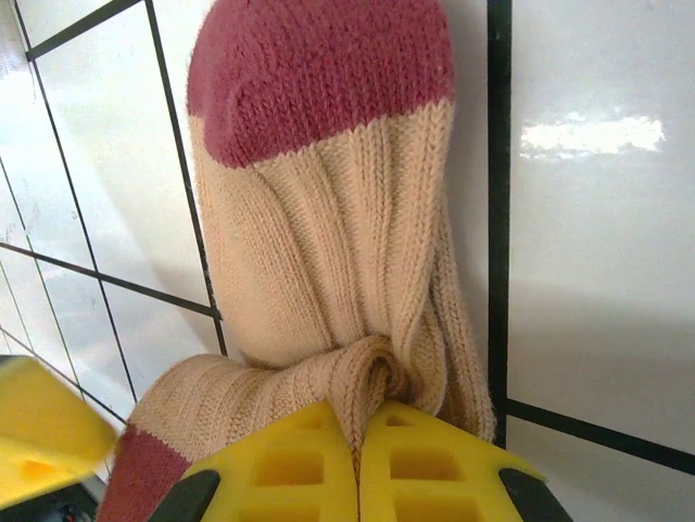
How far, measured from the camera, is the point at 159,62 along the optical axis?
0.127m

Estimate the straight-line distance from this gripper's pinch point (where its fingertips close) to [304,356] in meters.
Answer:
0.019

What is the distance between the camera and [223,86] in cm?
7.4

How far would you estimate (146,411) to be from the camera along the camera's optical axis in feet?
0.392

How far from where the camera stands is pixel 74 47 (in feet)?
0.511

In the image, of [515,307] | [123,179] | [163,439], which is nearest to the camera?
[515,307]

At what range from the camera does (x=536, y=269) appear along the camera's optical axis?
0.249 feet

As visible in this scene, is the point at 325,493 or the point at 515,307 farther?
the point at 515,307

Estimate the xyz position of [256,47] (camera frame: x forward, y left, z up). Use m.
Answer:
(0.068, 0.015, 0.035)

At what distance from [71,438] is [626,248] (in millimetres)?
127

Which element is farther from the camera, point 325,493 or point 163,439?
point 163,439

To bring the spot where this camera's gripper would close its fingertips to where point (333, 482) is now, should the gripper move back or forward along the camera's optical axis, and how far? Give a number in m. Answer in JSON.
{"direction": "back", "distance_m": 0.033}

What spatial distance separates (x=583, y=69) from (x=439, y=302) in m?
0.044

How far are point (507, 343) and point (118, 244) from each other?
6.57 inches

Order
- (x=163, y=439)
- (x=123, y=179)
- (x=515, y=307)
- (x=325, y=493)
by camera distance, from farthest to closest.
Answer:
(x=123, y=179), (x=163, y=439), (x=515, y=307), (x=325, y=493)

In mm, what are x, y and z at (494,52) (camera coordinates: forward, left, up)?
(69, -24, 35)

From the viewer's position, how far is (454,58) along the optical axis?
0.241ft

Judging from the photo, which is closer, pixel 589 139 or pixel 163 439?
pixel 589 139

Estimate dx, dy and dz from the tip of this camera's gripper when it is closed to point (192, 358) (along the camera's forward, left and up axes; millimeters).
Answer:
(37, 49, 6)

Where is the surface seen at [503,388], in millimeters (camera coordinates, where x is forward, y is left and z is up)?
(88, -32, -25)

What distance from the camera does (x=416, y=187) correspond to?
0.231ft

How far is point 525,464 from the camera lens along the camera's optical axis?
0.064m

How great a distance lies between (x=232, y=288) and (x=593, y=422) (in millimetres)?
82

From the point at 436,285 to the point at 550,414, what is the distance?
0.034 metres

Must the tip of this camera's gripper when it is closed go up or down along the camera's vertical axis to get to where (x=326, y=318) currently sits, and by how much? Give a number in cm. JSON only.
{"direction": "up", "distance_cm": 2.3}

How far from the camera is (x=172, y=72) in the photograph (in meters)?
0.124

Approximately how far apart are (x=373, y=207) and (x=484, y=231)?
22 mm
